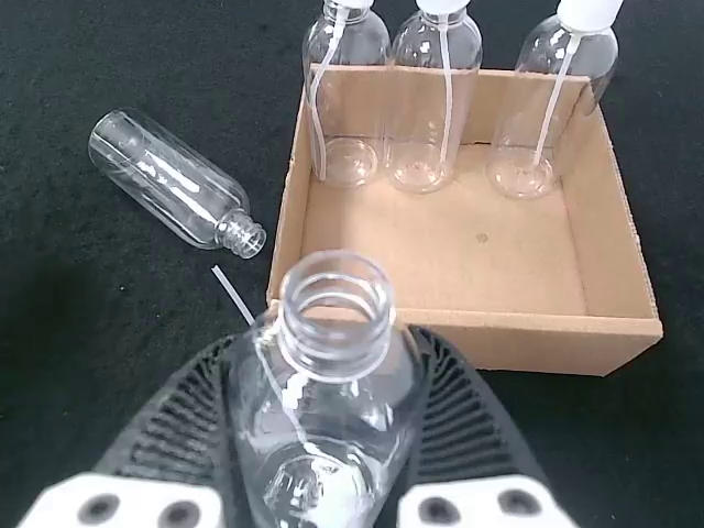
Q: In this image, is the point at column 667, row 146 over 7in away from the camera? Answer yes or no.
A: Yes
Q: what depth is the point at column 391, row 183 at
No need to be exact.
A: Roughly 0.27m
